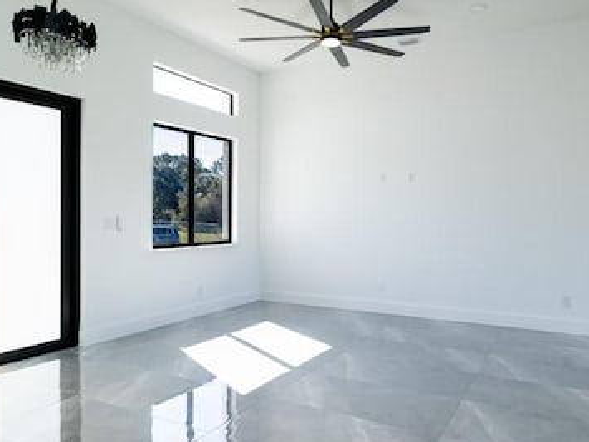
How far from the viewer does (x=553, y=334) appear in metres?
4.82

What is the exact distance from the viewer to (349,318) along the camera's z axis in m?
5.75

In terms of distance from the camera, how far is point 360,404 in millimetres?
3088

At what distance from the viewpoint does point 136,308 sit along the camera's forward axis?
5.11 m

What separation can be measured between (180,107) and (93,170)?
1443 millimetres

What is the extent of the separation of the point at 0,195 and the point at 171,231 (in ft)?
6.44

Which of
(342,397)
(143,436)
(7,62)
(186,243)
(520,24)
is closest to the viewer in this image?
(143,436)

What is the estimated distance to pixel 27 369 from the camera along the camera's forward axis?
12.8 ft

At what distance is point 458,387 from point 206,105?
477 centimetres

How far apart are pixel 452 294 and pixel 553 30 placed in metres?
3.44

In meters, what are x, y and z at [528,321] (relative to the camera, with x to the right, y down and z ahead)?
(2.87, 1.23, 5.07)

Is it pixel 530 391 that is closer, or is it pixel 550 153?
pixel 530 391

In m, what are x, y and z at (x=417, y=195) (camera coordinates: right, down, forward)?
(1.70, -0.35, 5.77)

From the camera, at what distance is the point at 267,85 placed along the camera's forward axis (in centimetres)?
694

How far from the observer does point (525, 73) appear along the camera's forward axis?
5071 mm

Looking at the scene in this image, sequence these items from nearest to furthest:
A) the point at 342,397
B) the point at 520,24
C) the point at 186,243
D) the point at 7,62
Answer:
the point at 342,397
the point at 7,62
the point at 520,24
the point at 186,243

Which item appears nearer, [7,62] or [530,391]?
[530,391]

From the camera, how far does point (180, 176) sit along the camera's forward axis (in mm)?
5810

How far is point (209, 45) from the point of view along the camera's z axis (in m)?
5.87

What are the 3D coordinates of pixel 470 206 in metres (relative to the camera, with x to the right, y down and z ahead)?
(2.29, -0.18, 5.42)

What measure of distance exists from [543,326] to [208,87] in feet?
17.7

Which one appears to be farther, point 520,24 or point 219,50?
point 219,50

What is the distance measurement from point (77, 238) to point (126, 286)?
2.53ft
